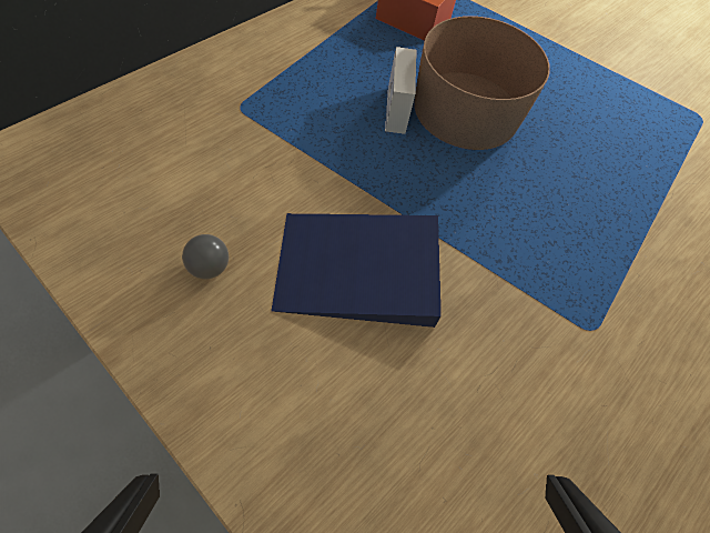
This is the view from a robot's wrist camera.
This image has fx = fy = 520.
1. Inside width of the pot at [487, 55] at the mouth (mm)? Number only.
134
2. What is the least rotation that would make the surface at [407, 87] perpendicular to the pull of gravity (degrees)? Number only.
1
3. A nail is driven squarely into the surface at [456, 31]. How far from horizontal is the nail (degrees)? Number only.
2
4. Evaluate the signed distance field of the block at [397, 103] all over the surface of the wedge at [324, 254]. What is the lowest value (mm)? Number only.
129
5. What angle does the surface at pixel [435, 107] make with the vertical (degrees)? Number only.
4
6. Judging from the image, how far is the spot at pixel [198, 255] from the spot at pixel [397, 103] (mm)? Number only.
268
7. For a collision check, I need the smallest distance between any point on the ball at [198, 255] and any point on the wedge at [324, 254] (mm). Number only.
45
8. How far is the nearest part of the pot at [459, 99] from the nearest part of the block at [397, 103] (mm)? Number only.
5
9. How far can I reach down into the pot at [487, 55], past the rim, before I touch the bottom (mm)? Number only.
72
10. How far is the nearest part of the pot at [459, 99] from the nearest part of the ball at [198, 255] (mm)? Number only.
271
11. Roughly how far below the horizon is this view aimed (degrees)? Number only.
59
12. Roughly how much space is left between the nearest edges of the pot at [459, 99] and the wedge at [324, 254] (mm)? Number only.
119
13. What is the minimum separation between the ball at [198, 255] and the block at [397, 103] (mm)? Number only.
234
